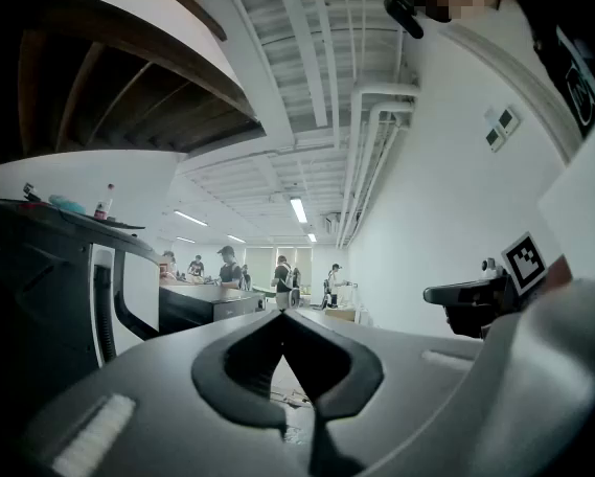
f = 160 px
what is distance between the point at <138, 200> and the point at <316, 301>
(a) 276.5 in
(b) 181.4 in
(b) 181.4 in
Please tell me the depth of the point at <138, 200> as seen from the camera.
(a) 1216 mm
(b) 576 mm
(a) 1216 mm
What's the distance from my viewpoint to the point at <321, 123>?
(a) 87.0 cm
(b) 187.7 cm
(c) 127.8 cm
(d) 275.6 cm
(c) 127.8 cm
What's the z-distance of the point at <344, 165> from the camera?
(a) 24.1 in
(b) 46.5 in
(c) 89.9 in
(c) 89.9 in
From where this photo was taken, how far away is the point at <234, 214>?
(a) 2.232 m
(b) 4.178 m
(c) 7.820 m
(b) 4.178 m
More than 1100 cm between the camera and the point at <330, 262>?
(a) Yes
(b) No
(b) No
